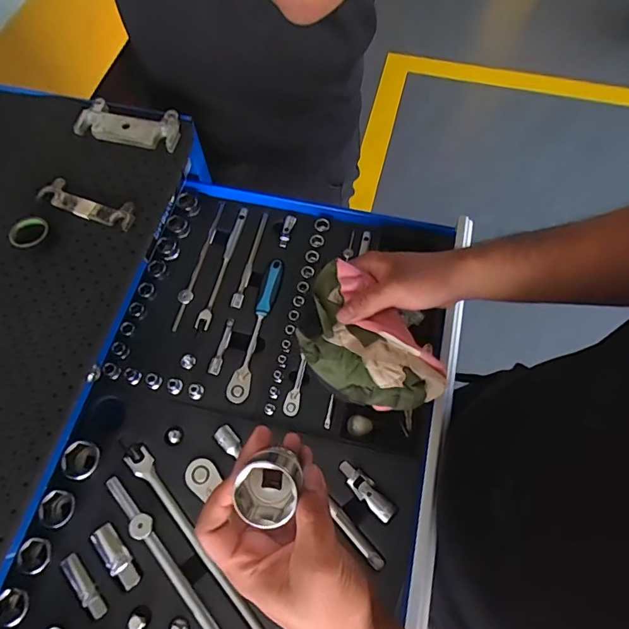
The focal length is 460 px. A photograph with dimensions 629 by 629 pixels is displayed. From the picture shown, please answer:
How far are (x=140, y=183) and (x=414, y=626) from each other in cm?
54.8

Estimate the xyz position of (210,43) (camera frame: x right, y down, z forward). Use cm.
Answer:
(-13.3, -34.6, 58.8)

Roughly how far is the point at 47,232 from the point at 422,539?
0.515m

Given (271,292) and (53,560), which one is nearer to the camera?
(53,560)

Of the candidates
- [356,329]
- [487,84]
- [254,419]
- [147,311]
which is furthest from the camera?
[487,84]

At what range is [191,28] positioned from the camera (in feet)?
1.896

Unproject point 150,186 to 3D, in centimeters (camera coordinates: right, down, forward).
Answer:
(-19.6, -15.3, 55.2)

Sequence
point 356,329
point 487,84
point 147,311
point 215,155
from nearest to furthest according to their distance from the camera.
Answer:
point 356,329, point 147,311, point 215,155, point 487,84

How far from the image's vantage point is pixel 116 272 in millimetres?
504

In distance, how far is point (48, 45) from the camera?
90.3 centimetres

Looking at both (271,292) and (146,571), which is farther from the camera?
(271,292)

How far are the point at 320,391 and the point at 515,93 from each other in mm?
2081

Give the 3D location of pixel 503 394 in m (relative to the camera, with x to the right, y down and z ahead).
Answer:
(0.187, 0.079, 0.456)

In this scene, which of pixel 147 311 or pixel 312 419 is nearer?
pixel 312 419

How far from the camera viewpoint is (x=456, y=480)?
1.528 ft

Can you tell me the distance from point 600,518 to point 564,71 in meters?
2.620

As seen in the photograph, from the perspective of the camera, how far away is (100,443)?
509 mm

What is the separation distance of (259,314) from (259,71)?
32.4 centimetres

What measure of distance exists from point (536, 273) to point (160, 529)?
1.447 feet

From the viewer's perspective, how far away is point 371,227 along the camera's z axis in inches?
24.17

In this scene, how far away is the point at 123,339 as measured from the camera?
549 mm

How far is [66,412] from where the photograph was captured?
44.1cm

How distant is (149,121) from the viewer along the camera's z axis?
0.577 m
